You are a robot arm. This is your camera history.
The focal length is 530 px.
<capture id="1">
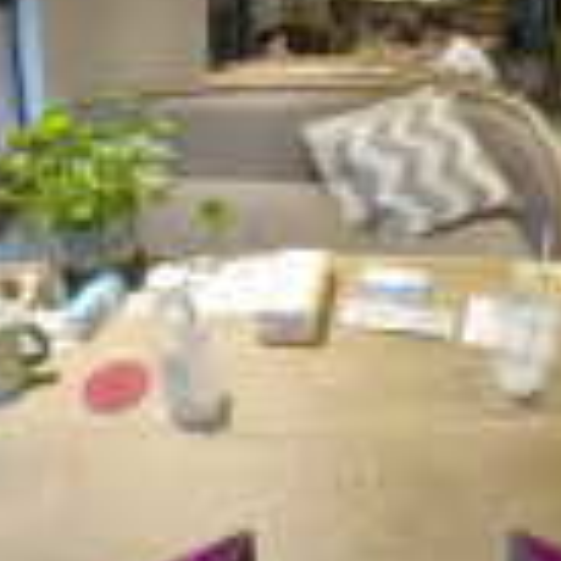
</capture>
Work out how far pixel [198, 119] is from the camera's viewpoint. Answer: 1.725 metres
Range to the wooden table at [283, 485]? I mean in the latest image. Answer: 0.477 metres
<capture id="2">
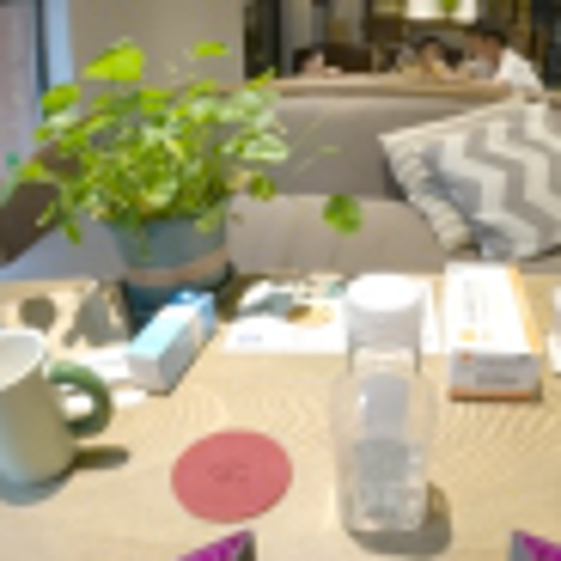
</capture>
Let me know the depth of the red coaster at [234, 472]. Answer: 0.370 metres
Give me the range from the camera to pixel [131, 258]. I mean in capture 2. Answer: 0.561 metres
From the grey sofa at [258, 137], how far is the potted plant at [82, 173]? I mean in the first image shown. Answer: 1.038 metres
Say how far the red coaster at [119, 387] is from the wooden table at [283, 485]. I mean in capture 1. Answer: 0.253 metres
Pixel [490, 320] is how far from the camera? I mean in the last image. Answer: 0.427 metres
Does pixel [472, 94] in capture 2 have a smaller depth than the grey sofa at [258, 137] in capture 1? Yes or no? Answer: yes
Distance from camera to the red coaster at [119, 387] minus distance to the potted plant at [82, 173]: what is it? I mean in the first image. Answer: -0.120 metres
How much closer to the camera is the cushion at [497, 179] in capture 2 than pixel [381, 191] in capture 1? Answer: 0.245 metres
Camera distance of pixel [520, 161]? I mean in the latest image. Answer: 1.172 metres
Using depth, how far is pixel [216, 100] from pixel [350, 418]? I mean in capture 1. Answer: 1.406 metres
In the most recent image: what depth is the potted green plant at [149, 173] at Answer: 0.495 metres
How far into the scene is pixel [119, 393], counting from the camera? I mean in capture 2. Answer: 0.473 metres
